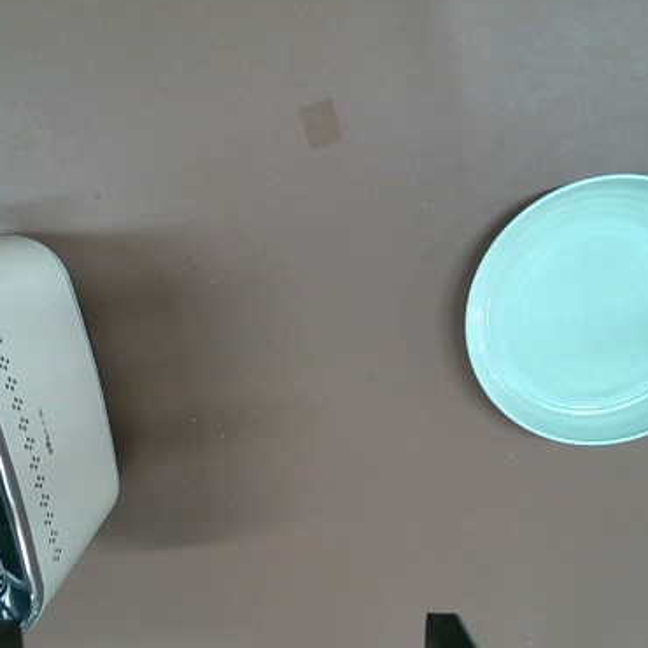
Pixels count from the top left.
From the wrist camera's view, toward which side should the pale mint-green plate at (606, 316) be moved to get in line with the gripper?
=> left
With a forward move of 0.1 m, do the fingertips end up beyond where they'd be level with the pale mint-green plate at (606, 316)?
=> nope
